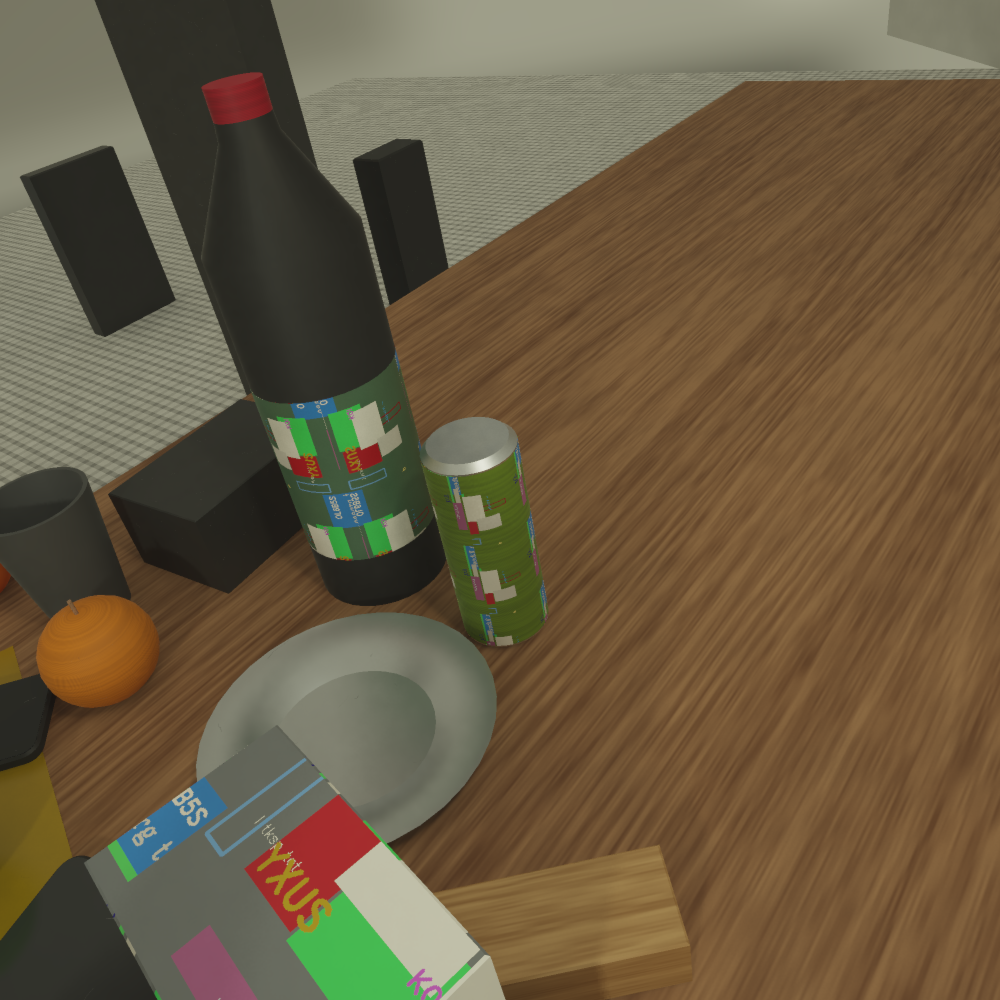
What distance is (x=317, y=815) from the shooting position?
0.248 m

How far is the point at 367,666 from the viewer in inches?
20.68

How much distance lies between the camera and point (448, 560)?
1.641 feet

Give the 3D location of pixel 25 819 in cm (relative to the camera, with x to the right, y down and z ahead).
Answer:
(-26.0, 17.5, 48.2)

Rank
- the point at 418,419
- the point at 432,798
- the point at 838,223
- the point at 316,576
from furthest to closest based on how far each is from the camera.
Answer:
the point at 838,223
the point at 418,419
the point at 316,576
the point at 432,798

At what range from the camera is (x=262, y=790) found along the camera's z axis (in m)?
0.258

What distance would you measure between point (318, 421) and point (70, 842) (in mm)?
259

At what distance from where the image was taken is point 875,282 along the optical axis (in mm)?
823

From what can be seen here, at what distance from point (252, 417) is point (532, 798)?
0.375 m

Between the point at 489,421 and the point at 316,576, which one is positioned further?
the point at 316,576

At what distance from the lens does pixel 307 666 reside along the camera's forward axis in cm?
52.6

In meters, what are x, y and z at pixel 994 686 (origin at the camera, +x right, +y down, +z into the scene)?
(0.252, 0.095, 0.449)

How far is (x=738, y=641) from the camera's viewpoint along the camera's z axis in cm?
50.0

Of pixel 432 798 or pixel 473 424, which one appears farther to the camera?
pixel 473 424

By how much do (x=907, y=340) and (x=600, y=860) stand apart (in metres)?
0.544

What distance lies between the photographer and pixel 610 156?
11.977 feet

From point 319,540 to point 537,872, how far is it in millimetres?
257
